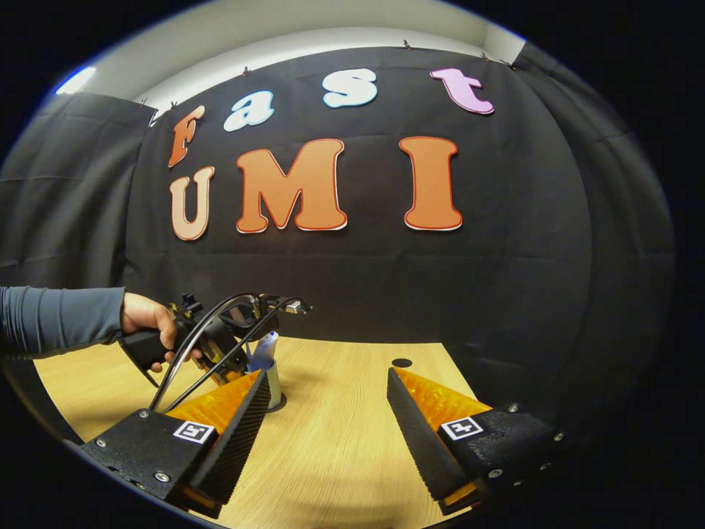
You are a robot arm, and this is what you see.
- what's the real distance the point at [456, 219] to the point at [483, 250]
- 4.6 inches
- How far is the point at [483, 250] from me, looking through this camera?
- 21.9 inches
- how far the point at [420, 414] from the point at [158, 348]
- 10.5 inches
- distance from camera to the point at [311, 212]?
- 25.0 inches
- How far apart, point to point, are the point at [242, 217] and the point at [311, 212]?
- 9.6 inches
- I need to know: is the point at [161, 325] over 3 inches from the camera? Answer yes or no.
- yes
